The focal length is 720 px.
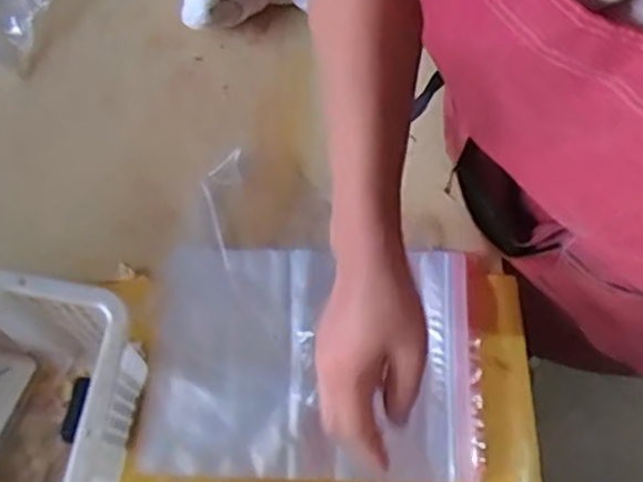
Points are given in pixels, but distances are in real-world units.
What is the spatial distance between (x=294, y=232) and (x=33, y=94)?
0.323m

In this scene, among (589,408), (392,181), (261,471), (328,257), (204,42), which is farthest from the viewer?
(589,408)

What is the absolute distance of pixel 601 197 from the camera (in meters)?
0.331

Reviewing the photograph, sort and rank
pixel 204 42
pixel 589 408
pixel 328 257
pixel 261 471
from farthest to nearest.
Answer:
pixel 589 408, pixel 204 42, pixel 328 257, pixel 261 471

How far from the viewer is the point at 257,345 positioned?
0.653m

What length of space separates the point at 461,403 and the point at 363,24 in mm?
346

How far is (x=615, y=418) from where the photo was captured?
49.08 inches

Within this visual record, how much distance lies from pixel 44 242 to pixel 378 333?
0.396m

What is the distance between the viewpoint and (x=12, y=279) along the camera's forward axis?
504 mm

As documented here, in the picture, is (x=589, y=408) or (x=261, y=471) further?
(x=589, y=408)

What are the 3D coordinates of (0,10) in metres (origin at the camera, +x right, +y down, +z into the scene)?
(-0.347, -0.249, 0.747)

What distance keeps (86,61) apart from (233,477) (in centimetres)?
46.0

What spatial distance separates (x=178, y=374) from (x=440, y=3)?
0.420 m

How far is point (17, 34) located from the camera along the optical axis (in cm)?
77.6

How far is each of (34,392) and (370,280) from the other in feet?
1.156

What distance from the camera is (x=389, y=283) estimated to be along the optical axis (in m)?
0.468

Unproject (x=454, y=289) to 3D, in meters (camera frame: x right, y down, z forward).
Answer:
(0.120, 0.043, 0.666)

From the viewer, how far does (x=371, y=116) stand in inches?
17.76

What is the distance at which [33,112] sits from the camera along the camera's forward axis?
73.7 cm

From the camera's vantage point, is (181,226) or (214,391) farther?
(181,226)

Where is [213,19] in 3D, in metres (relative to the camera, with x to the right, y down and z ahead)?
(-0.112, -0.230, 0.727)

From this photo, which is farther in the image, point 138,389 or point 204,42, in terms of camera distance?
point 204,42

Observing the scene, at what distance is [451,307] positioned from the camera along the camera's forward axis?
2.161ft
